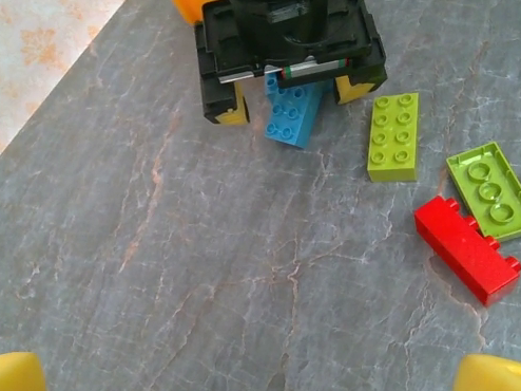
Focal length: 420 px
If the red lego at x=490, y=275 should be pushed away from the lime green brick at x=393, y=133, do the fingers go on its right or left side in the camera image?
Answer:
Left
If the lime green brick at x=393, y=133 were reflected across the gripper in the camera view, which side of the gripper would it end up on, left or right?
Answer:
Left
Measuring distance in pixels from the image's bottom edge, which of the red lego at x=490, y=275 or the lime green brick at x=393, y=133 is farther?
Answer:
The lime green brick
